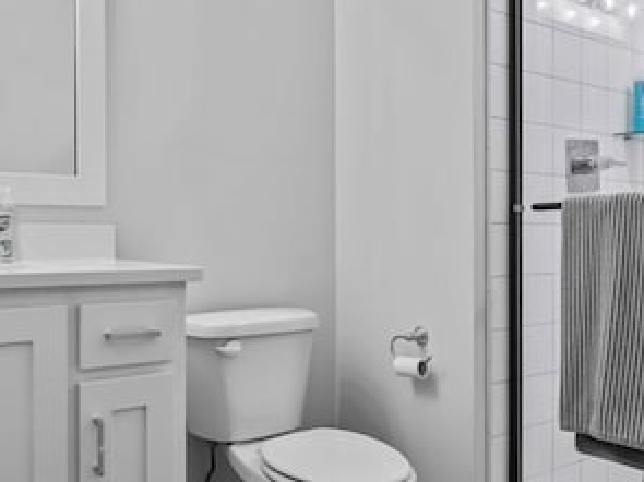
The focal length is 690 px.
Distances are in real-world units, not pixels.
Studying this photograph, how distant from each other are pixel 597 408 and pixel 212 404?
39.3 inches

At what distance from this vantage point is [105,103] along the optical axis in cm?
192

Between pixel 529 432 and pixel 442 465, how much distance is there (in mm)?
271

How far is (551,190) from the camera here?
209cm

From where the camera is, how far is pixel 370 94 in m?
2.33

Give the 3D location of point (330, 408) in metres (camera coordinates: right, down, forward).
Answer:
(0.02, 0.59, 2.47)

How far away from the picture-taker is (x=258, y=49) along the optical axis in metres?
2.27

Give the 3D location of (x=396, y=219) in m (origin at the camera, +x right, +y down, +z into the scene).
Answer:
(0.23, -0.07, 2.25)

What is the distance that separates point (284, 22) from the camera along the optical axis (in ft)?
7.65

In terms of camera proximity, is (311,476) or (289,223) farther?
(289,223)

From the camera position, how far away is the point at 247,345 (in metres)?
1.94

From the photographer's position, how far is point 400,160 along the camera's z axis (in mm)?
2233

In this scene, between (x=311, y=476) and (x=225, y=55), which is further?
(x=225, y=55)

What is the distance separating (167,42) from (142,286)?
0.93 m

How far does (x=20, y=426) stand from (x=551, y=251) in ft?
4.96

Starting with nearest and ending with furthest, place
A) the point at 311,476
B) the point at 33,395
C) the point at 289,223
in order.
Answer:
1. the point at 33,395
2. the point at 311,476
3. the point at 289,223

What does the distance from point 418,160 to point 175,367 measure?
3.45 ft

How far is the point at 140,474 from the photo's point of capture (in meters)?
1.45

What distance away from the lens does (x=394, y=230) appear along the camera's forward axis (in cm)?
226

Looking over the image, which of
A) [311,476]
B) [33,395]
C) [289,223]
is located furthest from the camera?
[289,223]

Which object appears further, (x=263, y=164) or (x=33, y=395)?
(x=263, y=164)

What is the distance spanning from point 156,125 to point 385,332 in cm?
99

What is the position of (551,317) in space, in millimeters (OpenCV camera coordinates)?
(669, 222, 2127)
